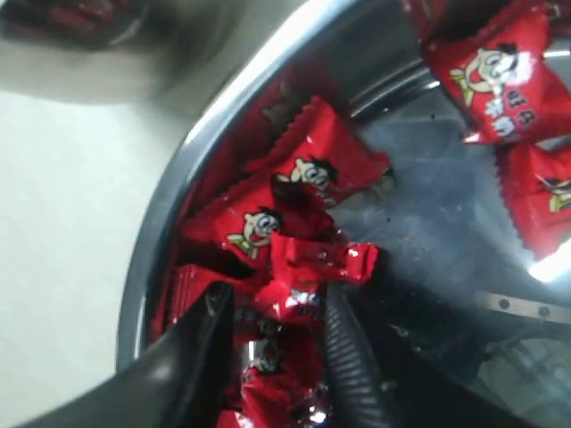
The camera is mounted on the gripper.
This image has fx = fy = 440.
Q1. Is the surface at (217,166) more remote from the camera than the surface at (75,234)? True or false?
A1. false

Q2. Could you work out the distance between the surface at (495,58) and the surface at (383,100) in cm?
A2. about 3.0 centimetres

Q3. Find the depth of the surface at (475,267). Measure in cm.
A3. about 12.8 centimetres

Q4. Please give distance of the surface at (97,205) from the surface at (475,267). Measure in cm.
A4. about 13.2 centimetres

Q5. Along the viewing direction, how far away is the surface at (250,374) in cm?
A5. about 13.1 centimetres

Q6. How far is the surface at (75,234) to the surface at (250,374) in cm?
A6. about 9.0 centimetres

